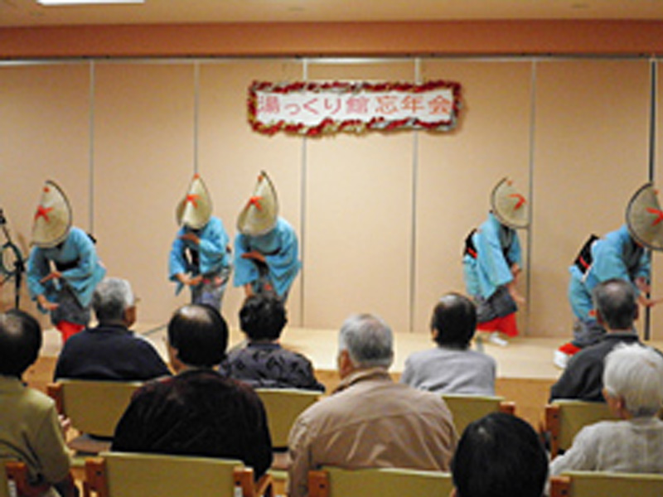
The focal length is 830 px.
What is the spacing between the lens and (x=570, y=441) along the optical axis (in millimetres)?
2764

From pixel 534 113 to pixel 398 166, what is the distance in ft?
3.84

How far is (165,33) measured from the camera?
680 cm

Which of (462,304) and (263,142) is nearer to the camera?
(462,304)

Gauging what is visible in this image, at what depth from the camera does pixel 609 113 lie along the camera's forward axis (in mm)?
6535

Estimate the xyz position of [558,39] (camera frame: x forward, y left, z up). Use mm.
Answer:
(6383, -1752, 1618)

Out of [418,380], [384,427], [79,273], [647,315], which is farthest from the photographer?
[647,315]

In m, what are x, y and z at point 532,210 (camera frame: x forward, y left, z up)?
(6.65, -1.62, 0.30)

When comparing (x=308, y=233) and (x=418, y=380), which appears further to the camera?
(x=308, y=233)

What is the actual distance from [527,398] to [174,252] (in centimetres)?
268

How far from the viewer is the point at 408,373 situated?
3.02m

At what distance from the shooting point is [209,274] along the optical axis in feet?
19.6

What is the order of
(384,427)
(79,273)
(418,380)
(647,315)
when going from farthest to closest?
(647,315) > (79,273) > (418,380) > (384,427)

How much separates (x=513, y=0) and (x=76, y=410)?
4257mm

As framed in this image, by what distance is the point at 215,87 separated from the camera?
7.00 meters

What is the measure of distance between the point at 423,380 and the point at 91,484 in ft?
4.40

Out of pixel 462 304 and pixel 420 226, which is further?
pixel 420 226

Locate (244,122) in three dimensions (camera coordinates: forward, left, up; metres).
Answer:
(6.97, 0.74, 1.07)

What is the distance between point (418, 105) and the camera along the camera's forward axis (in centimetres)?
670

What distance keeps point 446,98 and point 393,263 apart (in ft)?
4.64

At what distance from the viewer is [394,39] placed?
21.5ft

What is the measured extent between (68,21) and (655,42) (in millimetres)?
4653

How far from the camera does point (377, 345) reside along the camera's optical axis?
7.75 ft
